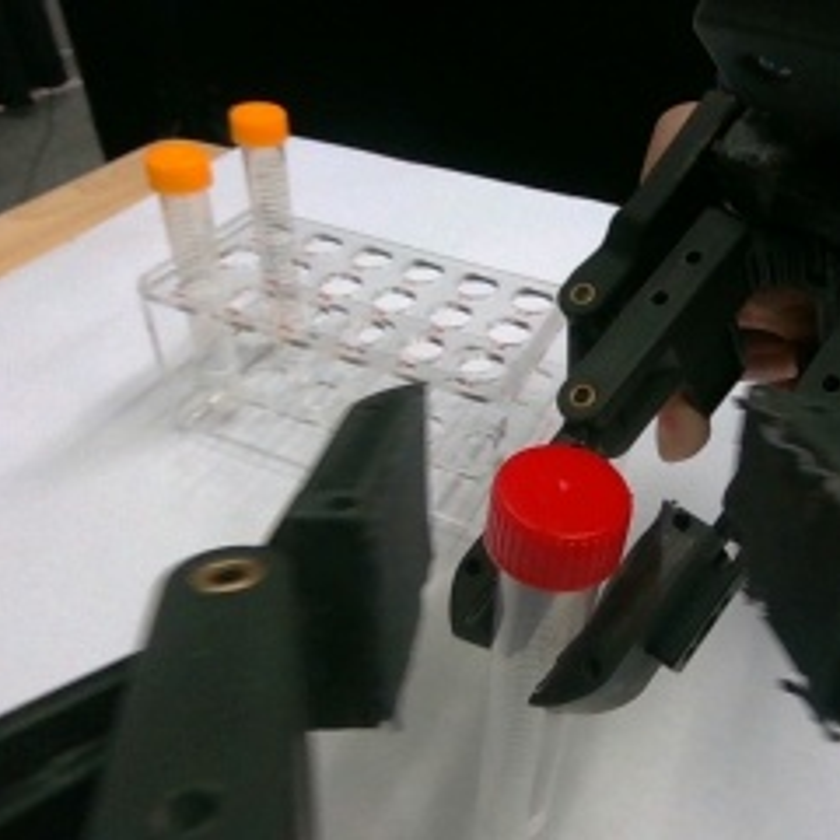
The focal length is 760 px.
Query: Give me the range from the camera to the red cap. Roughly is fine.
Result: 0.11 m
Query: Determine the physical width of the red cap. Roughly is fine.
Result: 0.02 m
